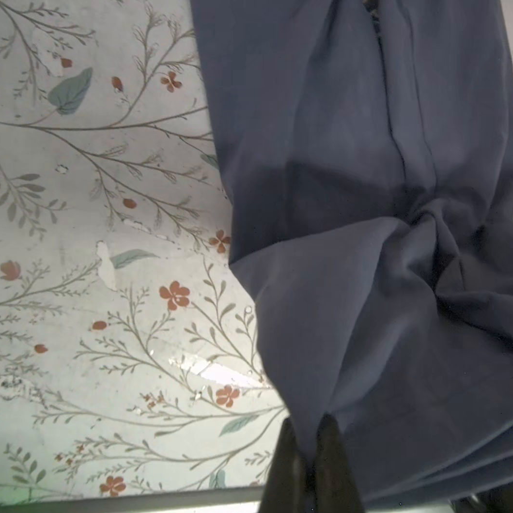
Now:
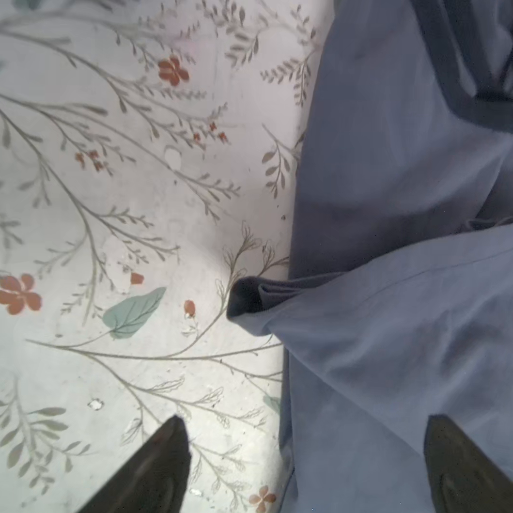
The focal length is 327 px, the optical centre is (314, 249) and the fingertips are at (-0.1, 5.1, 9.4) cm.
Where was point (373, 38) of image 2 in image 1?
out of view
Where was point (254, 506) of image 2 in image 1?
[214, 247]
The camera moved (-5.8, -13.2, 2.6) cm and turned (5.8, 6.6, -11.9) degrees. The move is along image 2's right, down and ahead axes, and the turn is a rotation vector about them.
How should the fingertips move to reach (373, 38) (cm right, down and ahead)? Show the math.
Match in image 1: out of view, so can't triangulate
Estimated depth ~ 18.4 cm
Right of the camera ~ 3.3 cm
Down from the camera ~ -11.2 cm
From the fingertips = (right, down, depth) - fingertips = (3.3, -11.2, 18.4) - (-0.1, 5.1, 9.4) = (3.4, -16.3, 9.0) cm
Between the fingers? no
